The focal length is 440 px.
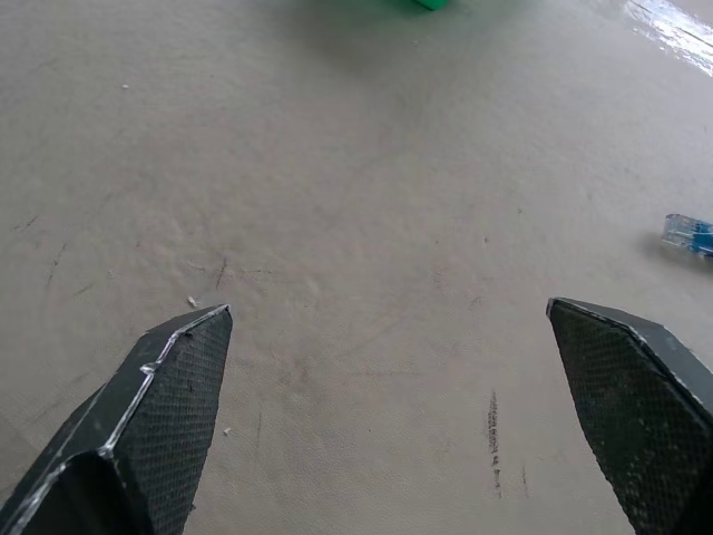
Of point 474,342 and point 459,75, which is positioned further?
point 459,75

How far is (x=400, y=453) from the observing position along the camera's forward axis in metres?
0.127

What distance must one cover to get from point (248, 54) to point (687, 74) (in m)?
0.235

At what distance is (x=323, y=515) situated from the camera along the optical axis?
11.6cm

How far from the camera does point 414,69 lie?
0.209m

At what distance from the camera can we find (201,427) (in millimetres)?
81

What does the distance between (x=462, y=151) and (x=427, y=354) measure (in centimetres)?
9.4

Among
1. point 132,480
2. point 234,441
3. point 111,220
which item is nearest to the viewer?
point 132,480

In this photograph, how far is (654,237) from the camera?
0.179 m

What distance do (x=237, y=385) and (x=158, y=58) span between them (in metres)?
0.147

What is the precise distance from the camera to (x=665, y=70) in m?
0.237

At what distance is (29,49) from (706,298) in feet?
0.950

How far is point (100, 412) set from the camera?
0.200ft

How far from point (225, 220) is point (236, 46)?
0.094 meters

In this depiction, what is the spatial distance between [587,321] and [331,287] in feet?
0.272

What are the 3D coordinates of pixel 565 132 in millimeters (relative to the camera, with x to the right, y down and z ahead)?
(101, -63, 203)

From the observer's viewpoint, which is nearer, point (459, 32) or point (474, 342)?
point (474, 342)

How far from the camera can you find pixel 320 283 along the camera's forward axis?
0.149 meters

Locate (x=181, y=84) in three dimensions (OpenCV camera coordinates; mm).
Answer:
(-71, -77, 183)

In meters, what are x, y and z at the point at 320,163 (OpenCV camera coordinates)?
(-0.012, -0.041, 0.174)

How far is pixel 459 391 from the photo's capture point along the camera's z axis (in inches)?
5.42

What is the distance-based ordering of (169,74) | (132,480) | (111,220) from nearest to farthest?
(132,480)
(111,220)
(169,74)

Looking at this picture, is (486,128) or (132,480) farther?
(486,128)
